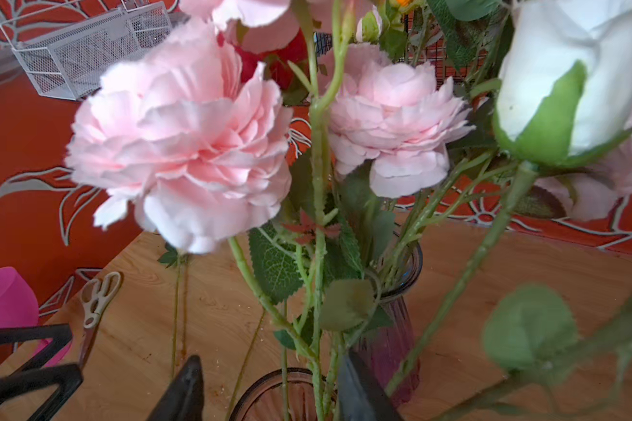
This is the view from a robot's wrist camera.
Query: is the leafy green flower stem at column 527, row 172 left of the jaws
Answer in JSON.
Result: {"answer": false}
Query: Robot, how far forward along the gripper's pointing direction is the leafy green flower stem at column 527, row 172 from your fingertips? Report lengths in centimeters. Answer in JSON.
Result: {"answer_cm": 5.7}
